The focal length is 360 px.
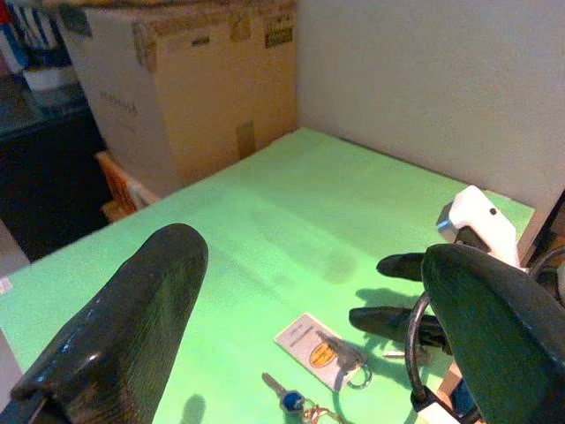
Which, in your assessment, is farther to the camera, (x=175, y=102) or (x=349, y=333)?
(x=175, y=102)

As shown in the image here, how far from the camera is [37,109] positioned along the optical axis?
2.710 ft

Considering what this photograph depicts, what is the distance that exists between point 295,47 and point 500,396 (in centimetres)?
73.2

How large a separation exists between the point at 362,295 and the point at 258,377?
152 millimetres

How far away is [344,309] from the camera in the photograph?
0.399 meters

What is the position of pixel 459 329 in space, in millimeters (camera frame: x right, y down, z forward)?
(41, 27, 85)

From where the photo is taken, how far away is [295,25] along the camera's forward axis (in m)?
0.676

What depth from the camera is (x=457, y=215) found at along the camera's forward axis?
0.243 metres

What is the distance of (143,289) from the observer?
6.8 centimetres

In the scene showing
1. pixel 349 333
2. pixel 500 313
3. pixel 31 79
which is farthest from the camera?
pixel 31 79

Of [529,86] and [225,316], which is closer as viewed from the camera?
[225,316]

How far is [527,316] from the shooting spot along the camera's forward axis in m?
0.065

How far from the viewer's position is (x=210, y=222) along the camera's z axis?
52.9 centimetres

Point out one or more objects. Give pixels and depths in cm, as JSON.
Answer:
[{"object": "blue-headed key", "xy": [290, 400], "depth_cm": 31.6}]

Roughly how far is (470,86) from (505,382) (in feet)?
1.883

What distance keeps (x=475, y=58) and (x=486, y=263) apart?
54.6 cm

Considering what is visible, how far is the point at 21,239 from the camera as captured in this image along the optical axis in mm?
832

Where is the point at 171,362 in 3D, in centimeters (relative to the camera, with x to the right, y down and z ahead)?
(-2.7, 3.4, 8.1)
